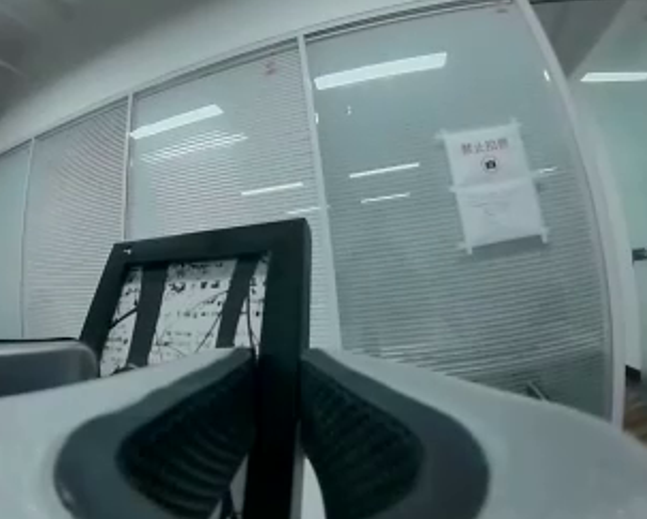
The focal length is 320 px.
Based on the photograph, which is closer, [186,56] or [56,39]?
[186,56]

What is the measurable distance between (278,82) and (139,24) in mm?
1231

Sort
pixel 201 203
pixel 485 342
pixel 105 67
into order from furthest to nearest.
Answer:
pixel 105 67, pixel 201 203, pixel 485 342

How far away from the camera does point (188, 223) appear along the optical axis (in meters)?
1.45

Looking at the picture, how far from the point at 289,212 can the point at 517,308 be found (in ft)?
3.21

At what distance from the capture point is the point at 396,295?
1.27 m

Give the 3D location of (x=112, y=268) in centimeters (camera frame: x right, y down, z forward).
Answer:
(-10.4, 0.8, 14.1)

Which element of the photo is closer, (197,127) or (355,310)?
(355,310)

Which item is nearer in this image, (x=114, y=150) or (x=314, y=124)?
(x=314, y=124)

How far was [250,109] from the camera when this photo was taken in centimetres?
139.1

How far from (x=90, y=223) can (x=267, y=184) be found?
44.75 inches

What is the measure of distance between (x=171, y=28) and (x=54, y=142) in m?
1.18

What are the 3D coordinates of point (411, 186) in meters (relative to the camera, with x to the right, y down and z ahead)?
(0.351, -0.278, 1.254)

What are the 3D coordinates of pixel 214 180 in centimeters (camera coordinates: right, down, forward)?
(-50.9, -36.3, 142.4)

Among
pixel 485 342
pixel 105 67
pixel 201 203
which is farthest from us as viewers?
pixel 105 67

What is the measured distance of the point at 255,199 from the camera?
4.529 feet

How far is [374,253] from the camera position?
4.213 ft

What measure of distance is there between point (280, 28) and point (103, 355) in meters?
1.72

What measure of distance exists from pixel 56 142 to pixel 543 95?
112.84 inches

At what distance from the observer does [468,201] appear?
1.21 metres

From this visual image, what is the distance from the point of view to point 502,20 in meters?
1.16

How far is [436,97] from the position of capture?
122.8cm

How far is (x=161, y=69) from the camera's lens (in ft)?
4.94
